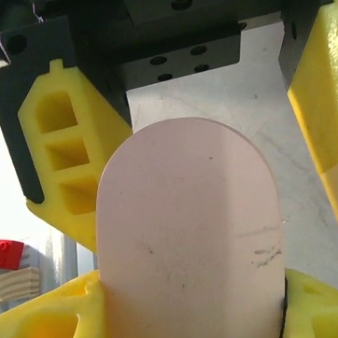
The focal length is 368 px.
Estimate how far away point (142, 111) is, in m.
0.439
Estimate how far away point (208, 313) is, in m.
0.075
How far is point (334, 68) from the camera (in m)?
0.093
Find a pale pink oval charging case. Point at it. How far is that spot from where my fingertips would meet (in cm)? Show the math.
Where the fingertips would meet: at (193, 295), depth ≈ 9.3 cm
Pale pink oval charging case: at (189, 254), depth ≈ 7.6 cm
Forward = object depth − fingertip depth = 7.6 − 9.3 = -1.7 cm
Right of the fingertips ≈ -0.1 cm
Down from the fingertips ≈ -1.5 cm
Total distance = √(forward² + right² + down²) = √((-1.7)² + (-0.1)² + (-1.5)²) = 2.3 cm
